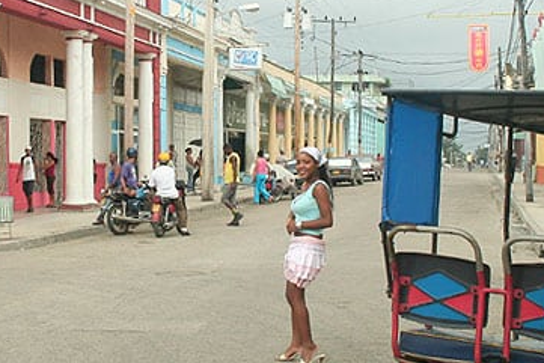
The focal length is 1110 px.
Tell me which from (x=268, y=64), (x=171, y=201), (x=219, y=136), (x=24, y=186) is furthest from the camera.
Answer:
(x=268, y=64)

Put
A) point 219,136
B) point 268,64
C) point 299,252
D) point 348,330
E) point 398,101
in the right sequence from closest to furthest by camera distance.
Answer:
point 398,101 → point 299,252 → point 348,330 → point 219,136 → point 268,64

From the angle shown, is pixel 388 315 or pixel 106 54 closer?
pixel 388 315

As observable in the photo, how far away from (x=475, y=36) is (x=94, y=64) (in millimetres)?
20885

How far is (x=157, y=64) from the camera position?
37.2m

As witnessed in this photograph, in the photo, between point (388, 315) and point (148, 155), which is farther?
point (148, 155)

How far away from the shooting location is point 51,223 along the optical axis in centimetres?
2501

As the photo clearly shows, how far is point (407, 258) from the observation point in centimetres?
544

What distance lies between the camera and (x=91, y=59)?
1177 inches

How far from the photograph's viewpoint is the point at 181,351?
9449 millimetres

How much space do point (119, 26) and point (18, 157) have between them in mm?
5924

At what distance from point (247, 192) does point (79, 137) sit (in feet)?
54.0

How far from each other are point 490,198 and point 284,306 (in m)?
29.8

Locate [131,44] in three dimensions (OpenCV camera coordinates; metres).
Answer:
(-3.67, -3.60, 28.86)

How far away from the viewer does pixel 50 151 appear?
31.5 meters

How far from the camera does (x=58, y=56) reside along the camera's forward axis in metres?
31.6

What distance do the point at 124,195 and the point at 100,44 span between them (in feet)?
36.2

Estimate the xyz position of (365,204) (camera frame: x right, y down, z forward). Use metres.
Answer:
(3.02, 0.72, 36.56)

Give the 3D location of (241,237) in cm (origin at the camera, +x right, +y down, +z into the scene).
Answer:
(-61, 112, 2245)

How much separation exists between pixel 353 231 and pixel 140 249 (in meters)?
5.89

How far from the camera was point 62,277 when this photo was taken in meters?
15.1

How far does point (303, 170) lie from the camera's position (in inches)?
345

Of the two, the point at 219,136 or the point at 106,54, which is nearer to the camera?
the point at 106,54
